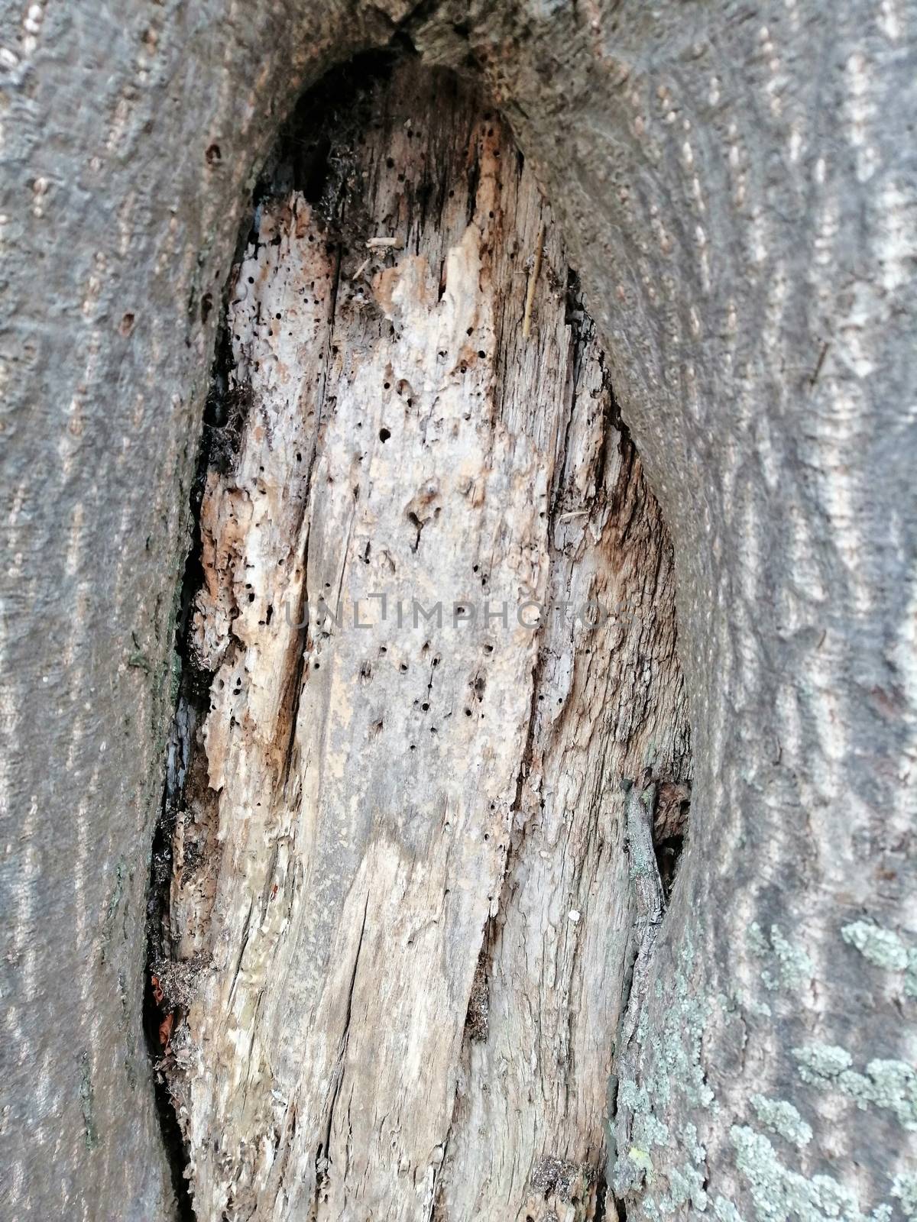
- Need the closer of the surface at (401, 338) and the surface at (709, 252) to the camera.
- The surface at (709, 252)
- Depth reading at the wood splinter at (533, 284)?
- 343 mm
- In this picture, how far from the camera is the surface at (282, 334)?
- 344 mm
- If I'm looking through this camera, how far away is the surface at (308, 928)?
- 367 mm
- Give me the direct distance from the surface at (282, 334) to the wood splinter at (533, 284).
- 92 mm
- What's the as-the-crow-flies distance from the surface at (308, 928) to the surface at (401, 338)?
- 224 mm
